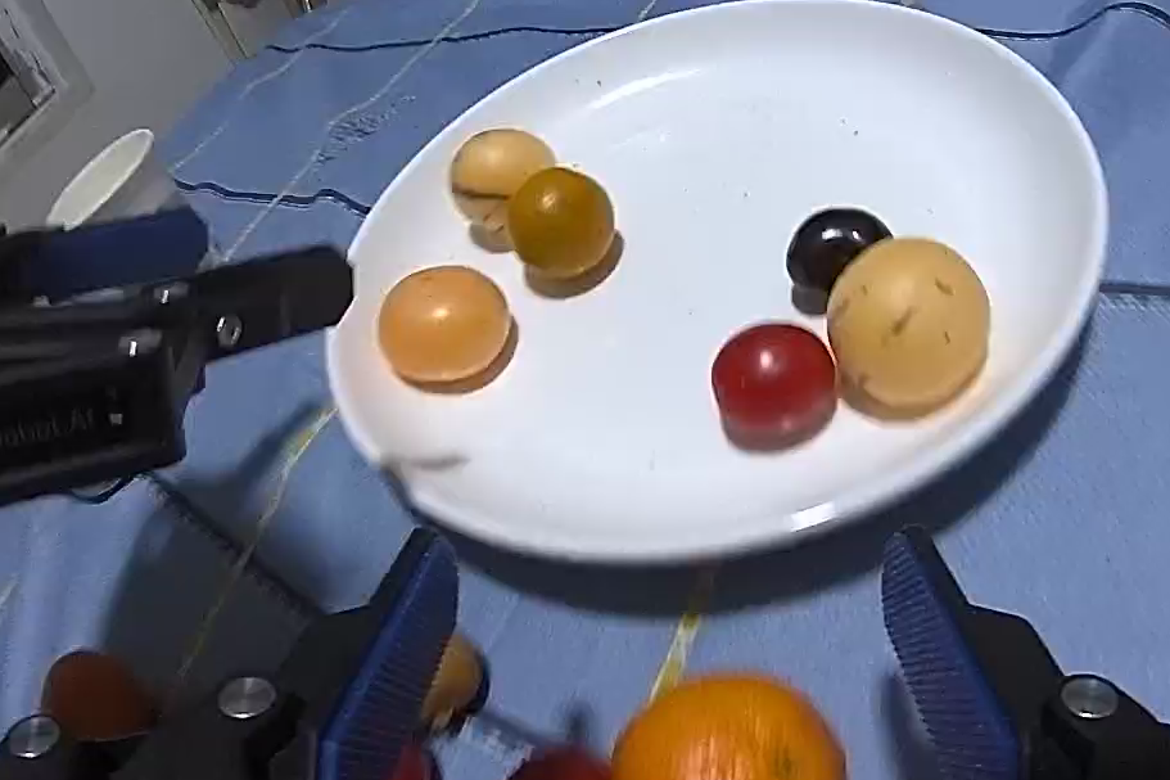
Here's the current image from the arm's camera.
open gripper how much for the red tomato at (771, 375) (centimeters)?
3.1
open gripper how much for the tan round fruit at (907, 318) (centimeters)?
4.1
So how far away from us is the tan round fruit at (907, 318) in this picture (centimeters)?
18.4
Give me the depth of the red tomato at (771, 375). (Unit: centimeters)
19.5
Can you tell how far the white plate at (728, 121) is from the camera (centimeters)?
31.5
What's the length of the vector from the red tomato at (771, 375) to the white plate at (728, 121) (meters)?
0.154
